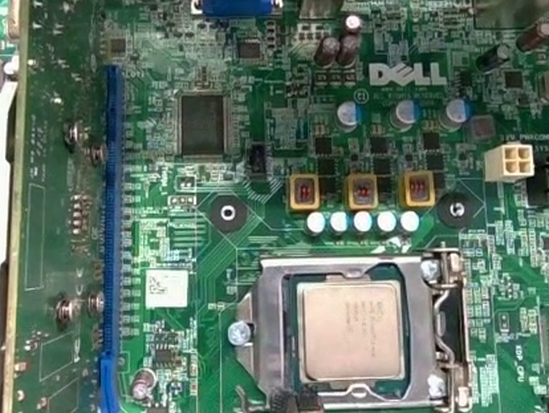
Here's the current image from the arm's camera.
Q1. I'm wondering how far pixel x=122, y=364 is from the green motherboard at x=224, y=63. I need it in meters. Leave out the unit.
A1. 0.103

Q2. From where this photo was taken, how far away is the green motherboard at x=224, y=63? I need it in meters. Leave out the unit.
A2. 0.174

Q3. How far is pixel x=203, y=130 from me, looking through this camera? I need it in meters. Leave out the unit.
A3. 0.170

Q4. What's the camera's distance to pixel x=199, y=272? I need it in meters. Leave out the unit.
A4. 0.167

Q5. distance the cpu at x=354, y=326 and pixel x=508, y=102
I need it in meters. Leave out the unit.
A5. 0.092

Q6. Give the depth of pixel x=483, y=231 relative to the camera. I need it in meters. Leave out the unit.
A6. 0.175

